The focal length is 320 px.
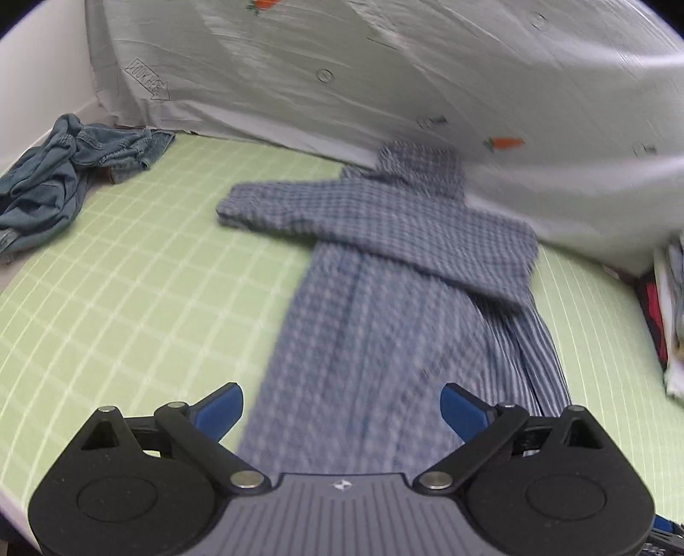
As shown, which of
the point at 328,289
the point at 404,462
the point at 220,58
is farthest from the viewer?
the point at 220,58

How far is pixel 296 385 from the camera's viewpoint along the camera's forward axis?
259mm

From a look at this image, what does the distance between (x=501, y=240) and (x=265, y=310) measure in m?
0.331

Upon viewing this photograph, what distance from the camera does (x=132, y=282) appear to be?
0.983 feet

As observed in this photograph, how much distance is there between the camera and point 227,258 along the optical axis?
0.349 m

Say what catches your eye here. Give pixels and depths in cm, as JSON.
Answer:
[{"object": "blue checked shirt", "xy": [385, 308], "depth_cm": 30.7}, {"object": "green grid mat", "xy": [127, 299], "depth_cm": 28.5}, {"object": "white carrot-print sheet", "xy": [385, 76], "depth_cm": 40.9}]

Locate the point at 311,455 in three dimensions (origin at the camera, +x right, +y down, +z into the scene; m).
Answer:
(-0.023, 0.114, 0.222)

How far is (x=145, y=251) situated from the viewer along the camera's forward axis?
33.0cm

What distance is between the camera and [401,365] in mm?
256

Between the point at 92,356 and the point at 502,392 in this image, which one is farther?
the point at 502,392

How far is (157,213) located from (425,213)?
1.231 feet

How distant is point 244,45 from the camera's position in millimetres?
402

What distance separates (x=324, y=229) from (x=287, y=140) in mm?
312

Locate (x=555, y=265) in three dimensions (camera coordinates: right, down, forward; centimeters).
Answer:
(40.7, -7.6, 49.8)

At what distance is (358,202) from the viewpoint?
1.288 feet

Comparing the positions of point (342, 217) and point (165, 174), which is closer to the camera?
point (342, 217)

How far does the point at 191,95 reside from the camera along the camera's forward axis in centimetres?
49.8

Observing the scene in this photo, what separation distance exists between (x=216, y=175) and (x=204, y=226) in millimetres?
139
